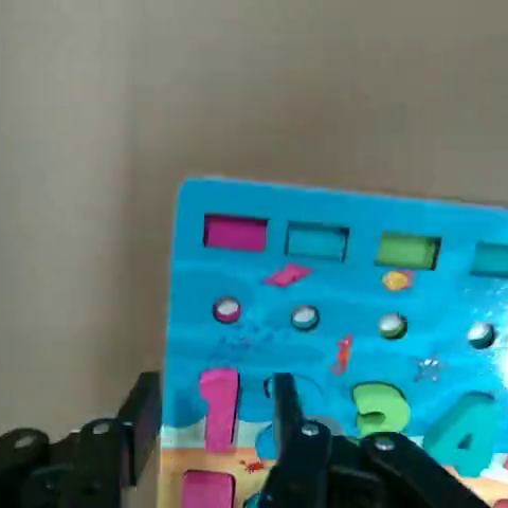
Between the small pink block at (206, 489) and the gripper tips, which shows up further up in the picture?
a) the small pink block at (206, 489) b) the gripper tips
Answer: b) the gripper tips
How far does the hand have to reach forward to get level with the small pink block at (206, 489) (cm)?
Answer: 2.3 centimeters
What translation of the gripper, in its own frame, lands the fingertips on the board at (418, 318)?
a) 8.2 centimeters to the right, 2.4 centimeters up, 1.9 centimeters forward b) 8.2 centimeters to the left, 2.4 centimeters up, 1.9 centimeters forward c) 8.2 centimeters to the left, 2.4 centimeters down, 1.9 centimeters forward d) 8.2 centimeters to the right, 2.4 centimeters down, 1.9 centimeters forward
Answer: a) 8.2 centimeters to the right, 2.4 centimeters up, 1.9 centimeters forward
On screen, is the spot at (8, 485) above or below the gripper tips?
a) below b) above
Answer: a) below
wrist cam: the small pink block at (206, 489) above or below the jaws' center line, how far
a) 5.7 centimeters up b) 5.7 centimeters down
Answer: b) 5.7 centimeters down
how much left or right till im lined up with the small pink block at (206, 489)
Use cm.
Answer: 0.7 centimeters to the left
